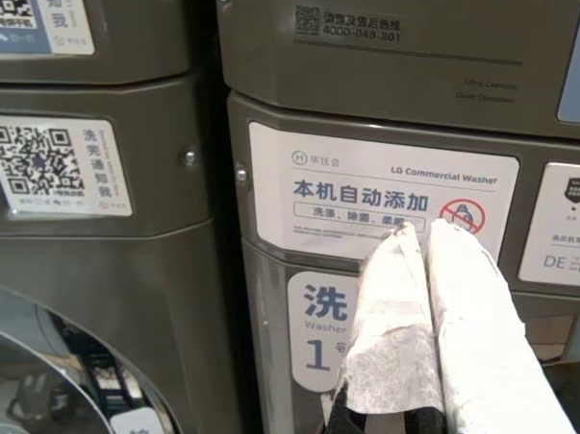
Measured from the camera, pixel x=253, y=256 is 53.8cm away.
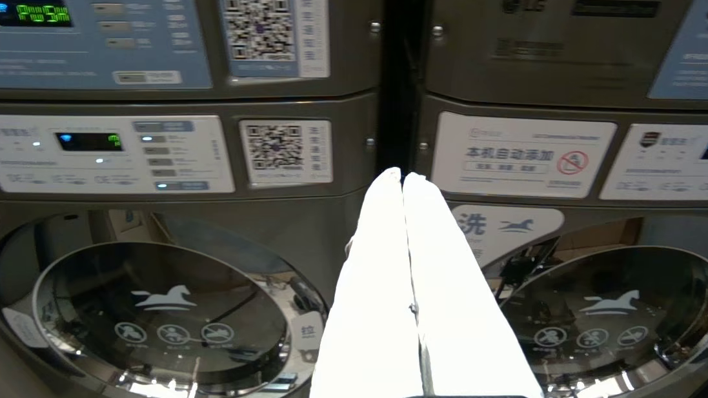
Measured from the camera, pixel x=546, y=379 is 81.6cm away.
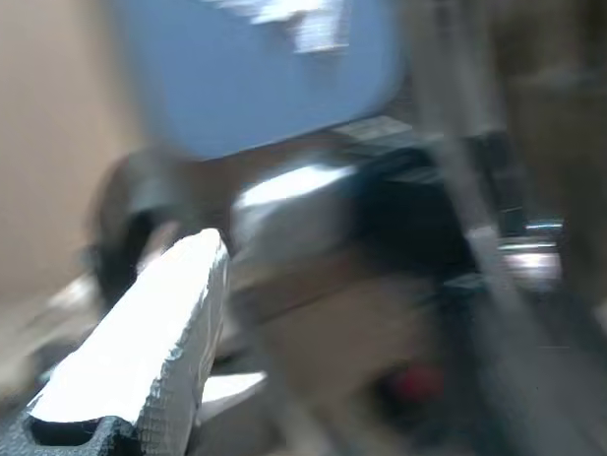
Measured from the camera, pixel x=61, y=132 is 166.6cm away.
